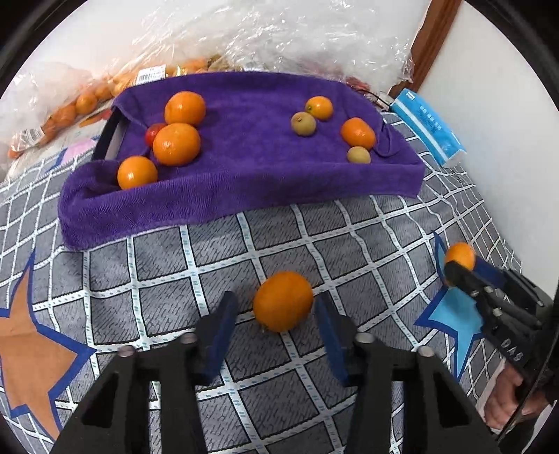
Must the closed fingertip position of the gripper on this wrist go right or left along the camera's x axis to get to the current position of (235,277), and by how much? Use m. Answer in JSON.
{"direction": "left", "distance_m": 0.026}

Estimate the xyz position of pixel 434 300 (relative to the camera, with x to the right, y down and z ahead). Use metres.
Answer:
(0.143, 0.052, 0.153)

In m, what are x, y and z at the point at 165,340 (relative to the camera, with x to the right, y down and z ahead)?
(-0.066, 0.058, 0.106)

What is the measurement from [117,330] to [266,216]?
0.13 metres

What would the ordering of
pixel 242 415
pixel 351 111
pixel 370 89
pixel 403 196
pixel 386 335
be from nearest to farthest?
pixel 242 415, pixel 386 335, pixel 403 196, pixel 351 111, pixel 370 89

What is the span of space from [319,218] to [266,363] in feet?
0.37

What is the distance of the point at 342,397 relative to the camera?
0.338ft

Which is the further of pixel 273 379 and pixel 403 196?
pixel 403 196

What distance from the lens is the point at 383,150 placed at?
0.22m

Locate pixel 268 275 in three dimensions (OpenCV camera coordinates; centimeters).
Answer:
(-0.5, 2.1, 14.0)

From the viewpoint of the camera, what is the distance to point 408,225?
0.19 metres

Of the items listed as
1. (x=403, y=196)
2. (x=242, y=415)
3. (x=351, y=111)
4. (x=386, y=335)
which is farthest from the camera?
(x=351, y=111)

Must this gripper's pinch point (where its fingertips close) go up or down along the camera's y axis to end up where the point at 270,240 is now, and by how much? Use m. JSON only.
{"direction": "up", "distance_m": 0.037}

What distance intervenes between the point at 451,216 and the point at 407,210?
83 millimetres

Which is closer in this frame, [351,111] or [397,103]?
[351,111]

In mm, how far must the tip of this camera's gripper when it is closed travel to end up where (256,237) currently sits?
46

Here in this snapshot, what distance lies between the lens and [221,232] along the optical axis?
147 millimetres

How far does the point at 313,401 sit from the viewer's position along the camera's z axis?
10.1cm

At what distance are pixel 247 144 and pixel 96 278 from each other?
17.3 cm

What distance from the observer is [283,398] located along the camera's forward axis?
101mm

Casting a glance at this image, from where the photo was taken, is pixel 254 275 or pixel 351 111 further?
pixel 351 111

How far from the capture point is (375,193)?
190 mm

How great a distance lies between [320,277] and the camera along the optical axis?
147mm

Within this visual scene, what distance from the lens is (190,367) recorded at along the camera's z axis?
0.204ft

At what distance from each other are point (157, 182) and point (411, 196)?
0.808 ft

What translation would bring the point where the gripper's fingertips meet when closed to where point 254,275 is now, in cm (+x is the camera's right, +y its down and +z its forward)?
(-1.4, -1.4, 0.8)
